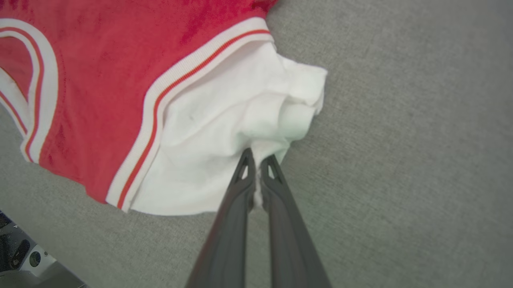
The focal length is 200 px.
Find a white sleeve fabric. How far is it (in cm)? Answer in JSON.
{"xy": [251, 104], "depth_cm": 11.1}
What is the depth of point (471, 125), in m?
0.131
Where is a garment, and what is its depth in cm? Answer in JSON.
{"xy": [107, 61], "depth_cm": 13.4}
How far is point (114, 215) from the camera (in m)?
0.136
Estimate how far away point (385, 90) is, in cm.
13.4
